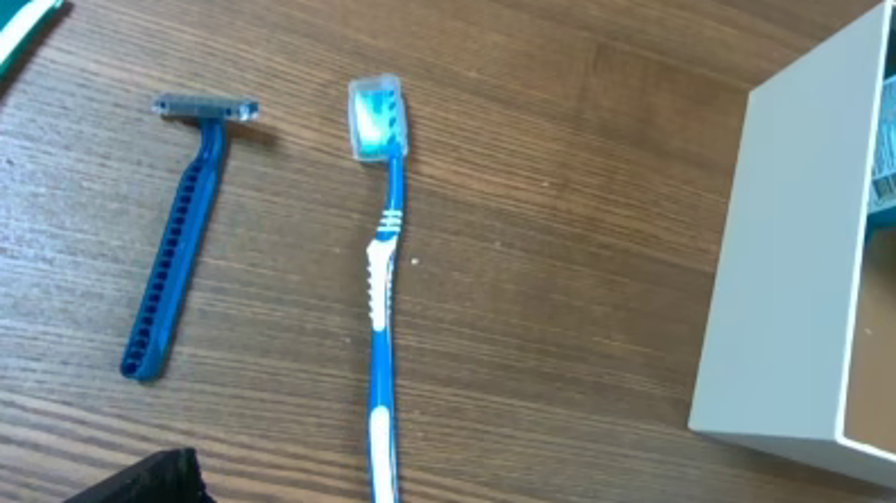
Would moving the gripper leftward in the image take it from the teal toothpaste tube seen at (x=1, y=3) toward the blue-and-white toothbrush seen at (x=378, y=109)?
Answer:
no
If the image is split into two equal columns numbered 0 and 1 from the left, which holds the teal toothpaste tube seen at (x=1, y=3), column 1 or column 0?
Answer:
column 0
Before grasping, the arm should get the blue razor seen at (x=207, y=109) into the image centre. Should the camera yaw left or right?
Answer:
left
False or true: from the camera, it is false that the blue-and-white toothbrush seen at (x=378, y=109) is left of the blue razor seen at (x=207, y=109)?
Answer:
true
